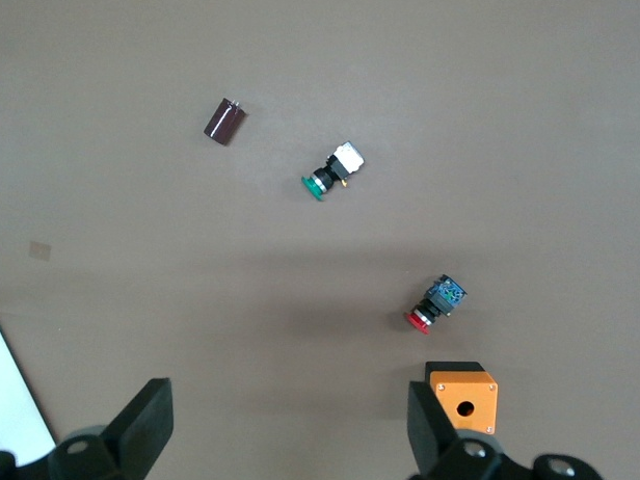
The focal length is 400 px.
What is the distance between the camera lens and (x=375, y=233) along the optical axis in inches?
21.27

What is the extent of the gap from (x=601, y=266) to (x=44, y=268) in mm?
769

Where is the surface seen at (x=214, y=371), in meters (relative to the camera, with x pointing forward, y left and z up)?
(0.575, 0.152, -0.189)

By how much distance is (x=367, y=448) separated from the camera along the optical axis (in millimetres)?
583

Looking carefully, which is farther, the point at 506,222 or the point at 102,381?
the point at 102,381

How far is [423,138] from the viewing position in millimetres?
521

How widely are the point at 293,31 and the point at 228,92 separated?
0.372 ft

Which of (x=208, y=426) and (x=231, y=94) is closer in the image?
(x=231, y=94)

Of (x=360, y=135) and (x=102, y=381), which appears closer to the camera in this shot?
(x=360, y=135)

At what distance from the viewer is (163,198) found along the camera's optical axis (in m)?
0.543

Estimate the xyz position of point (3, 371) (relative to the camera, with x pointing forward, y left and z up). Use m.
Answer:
(0.559, 0.445, -0.185)

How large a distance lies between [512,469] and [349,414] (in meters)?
0.510

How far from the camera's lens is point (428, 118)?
0.518 m

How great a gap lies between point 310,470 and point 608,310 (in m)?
0.480

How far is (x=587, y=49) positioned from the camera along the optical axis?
0.500 m

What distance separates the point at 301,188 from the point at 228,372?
11.14 inches

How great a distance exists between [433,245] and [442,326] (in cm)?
11.5

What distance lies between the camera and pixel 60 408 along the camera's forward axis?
592mm

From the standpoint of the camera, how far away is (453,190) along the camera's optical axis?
0.529m

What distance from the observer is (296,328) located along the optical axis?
56.2 cm

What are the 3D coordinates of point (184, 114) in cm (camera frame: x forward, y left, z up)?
(52.7, 17.8, 16.4)
